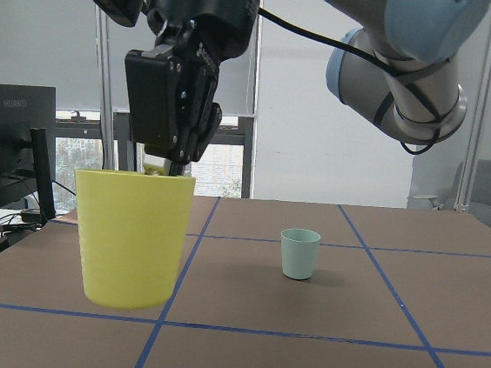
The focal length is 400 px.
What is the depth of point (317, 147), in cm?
237.3
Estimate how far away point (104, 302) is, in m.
0.261
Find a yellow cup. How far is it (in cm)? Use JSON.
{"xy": [132, 213], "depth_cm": 24.2}
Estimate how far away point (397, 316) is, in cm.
66.9
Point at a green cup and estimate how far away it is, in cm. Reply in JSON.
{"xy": [299, 243], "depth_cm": 76.1}
